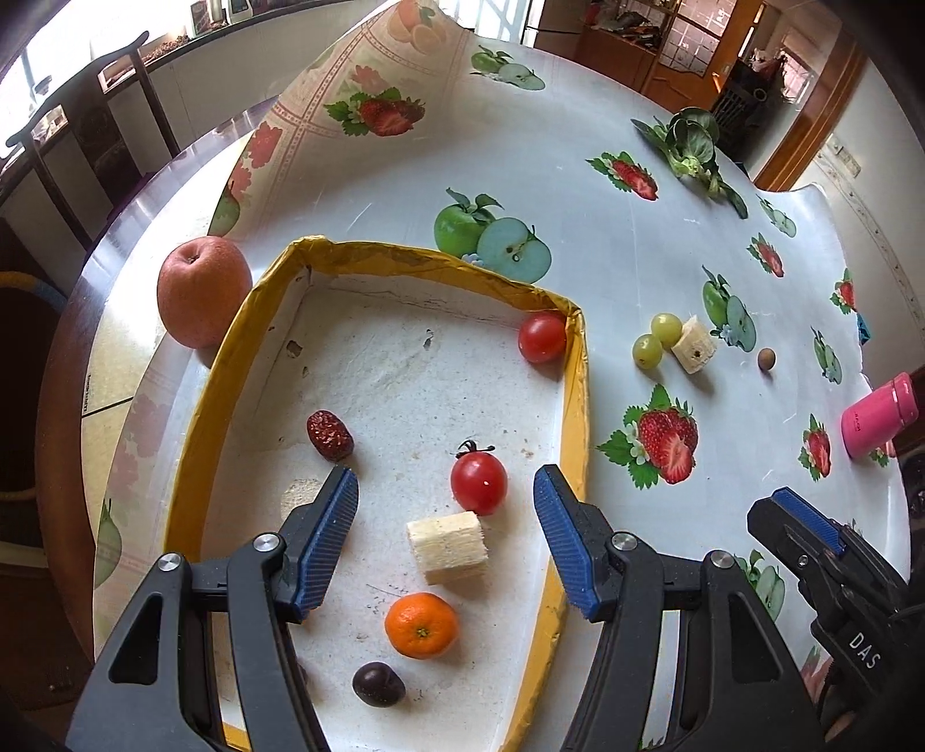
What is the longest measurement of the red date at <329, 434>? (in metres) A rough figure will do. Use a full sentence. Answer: Judging from the image, the red date at <329, 434> is about 0.03 meters long.
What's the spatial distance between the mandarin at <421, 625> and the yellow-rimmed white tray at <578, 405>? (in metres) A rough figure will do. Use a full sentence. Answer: The direct distance between the mandarin at <421, 625> and the yellow-rimmed white tray at <578, 405> works out to 0.14 meters.
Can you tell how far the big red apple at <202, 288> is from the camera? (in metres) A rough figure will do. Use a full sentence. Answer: Seen from the camera, the big red apple at <202, 288> lies at a depth of 0.17 meters.
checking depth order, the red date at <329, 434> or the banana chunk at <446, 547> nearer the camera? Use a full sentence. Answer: Of the red date at <329, 434> and the banana chunk at <446, 547>, the lower depth value goes to the banana chunk.
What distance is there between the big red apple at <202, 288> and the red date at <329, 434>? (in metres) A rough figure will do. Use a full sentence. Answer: The segment joining the big red apple at <202, 288> and the red date at <329, 434> has a length of 0.11 meters.
